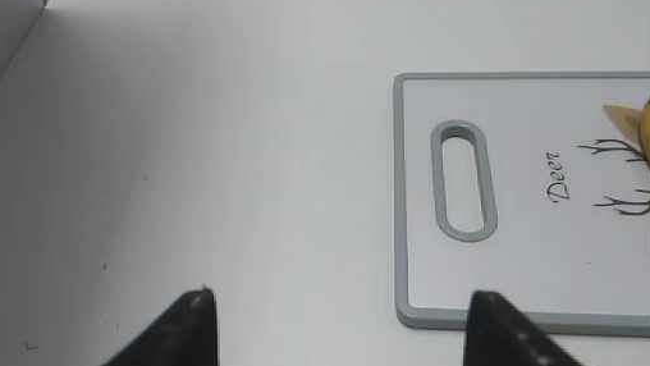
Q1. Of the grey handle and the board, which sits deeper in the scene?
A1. The grey handle.

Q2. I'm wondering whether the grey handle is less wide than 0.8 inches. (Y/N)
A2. N.

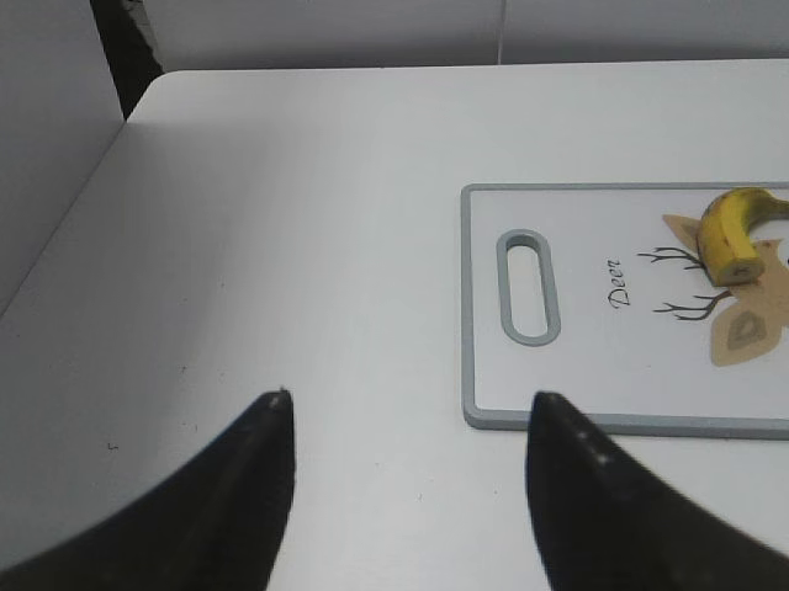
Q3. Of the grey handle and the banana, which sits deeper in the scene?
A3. The grey handle.

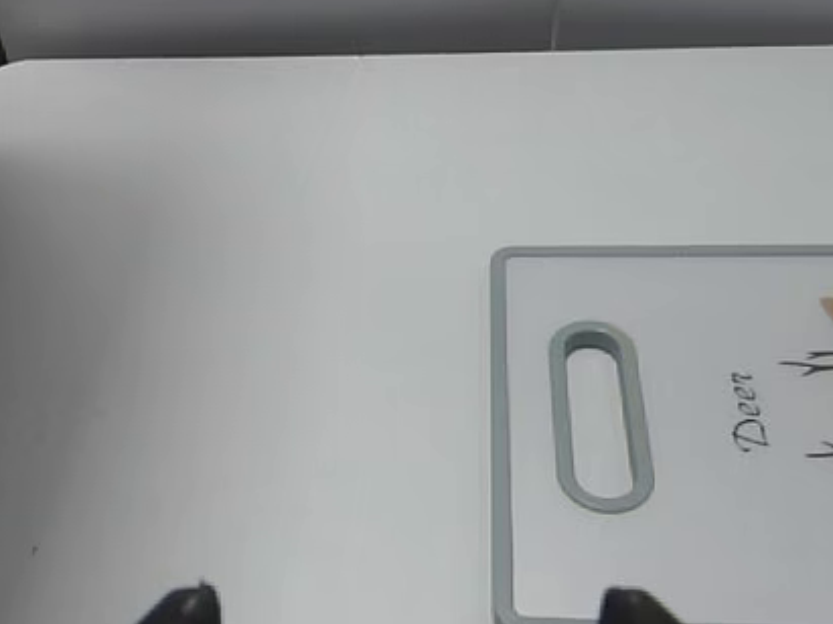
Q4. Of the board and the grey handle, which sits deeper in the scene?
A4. The grey handle.

